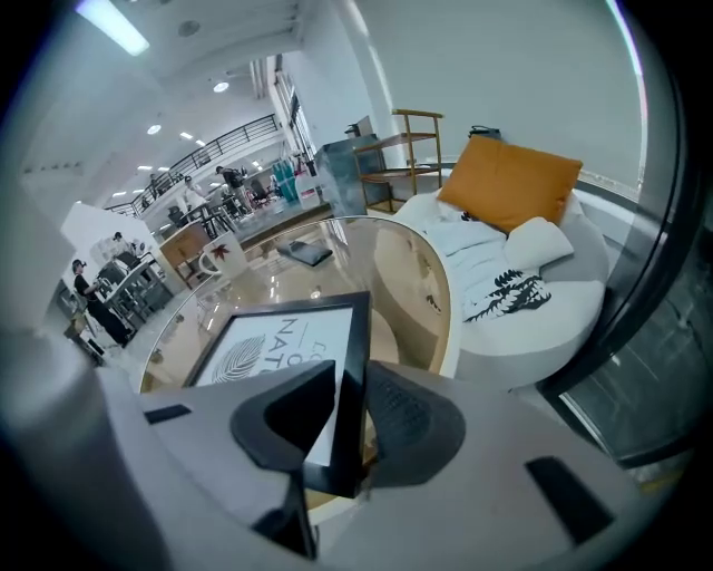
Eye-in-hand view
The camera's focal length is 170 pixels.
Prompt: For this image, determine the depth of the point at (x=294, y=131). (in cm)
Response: 451.8 centimeters

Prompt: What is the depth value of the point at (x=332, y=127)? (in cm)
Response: 186.8 centimeters

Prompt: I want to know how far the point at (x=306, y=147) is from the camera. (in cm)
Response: 430.3 centimeters

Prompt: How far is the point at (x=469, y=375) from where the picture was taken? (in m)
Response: 0.317 meters

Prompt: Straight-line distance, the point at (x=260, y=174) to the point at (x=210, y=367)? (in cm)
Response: 663.3 centimeters

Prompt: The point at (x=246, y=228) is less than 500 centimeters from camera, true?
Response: yes

